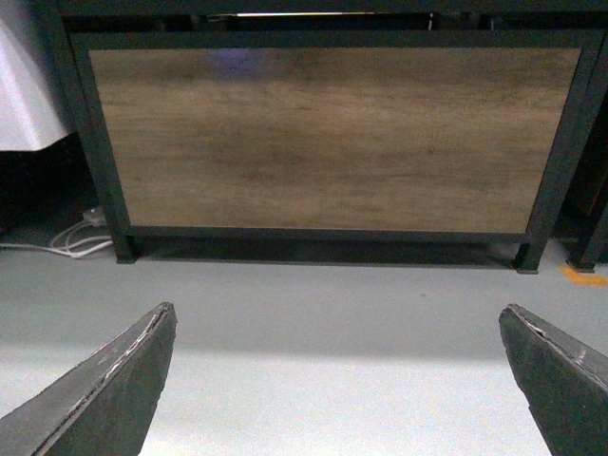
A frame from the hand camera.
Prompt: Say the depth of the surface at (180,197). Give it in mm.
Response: around 895 mm

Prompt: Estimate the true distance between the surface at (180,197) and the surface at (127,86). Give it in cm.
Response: around 25.8 cm

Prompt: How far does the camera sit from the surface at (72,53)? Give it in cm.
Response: around 73.6 cm

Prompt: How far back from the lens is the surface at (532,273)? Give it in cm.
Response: around 94.5 cm

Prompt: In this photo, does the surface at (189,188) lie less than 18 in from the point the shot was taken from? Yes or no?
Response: no

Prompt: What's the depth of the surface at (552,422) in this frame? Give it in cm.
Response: around 8.2 cm

